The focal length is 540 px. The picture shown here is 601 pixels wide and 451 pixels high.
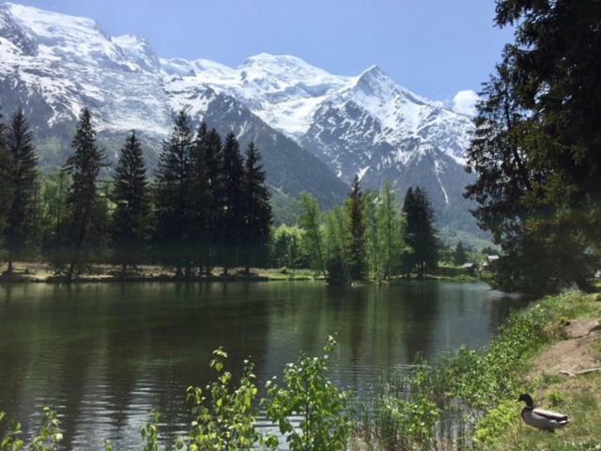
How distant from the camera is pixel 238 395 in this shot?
7.04 meters

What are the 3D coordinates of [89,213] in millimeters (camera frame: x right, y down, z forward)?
(-28565, -1591, 73812)

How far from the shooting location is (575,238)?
97.0 feet

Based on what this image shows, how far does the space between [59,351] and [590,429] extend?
20073mm

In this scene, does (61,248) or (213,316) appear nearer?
(213,316)

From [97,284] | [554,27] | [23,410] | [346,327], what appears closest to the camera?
[23,410]

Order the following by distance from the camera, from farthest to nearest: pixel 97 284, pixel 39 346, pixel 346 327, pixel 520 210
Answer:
pixel 97 284 → pixel 520 210 → pixel 346 327 → pixel 39 346

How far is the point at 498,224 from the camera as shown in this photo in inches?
1658

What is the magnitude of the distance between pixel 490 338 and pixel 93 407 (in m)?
19.0

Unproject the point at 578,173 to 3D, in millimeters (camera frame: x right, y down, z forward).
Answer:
(9831, -1840, 19234)

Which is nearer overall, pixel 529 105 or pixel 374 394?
pixel 374 394

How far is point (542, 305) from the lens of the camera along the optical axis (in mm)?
29594

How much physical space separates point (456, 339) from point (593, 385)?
54.0 feet

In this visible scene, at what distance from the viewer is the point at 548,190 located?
2252 cm

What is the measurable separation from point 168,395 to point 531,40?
56.2 ft

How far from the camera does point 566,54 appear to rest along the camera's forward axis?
17109 millimetres

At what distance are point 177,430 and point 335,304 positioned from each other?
35806 millimetres

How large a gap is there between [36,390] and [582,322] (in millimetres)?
18857

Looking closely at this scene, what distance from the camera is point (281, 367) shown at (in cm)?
2022

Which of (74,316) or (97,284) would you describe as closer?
(74,316)

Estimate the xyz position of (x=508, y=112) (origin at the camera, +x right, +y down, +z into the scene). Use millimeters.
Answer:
(15476, -8419, 40531)

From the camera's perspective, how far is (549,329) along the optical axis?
20203 millimetres

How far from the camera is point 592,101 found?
649 inches
